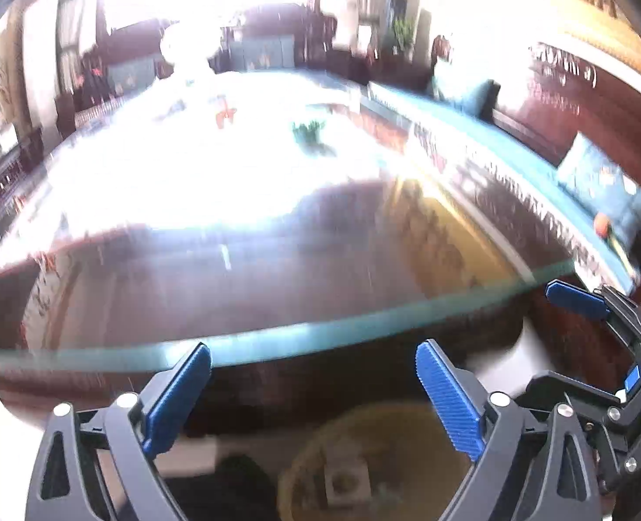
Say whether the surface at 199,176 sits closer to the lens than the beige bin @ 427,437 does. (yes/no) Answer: yes
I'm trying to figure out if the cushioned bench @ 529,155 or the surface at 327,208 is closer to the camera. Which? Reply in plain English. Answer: Between the surface at 327,208 and the cushioned bench @ 529,155, the nearer to the camera turns out to be the surface at 327,208.
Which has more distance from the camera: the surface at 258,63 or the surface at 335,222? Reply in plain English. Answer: Out of the surface at 335,222 and the surface at 258,63, the one further from the camera is the surface at 258,63.
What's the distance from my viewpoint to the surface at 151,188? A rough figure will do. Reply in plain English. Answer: The camera is separated from the surface at 151,188 by 10 in.
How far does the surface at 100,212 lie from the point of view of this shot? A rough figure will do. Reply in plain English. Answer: The camera sees the surface at 100,212 at a depth of 9 in.
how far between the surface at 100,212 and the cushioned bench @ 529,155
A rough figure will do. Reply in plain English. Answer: A straight line from the surface at 100,212 to the cushioned bench @ 529,155 would be 59 in long.
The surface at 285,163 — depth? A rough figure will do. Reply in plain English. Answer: By my estimate, the surface at 285,163 is 12 in from the camera.
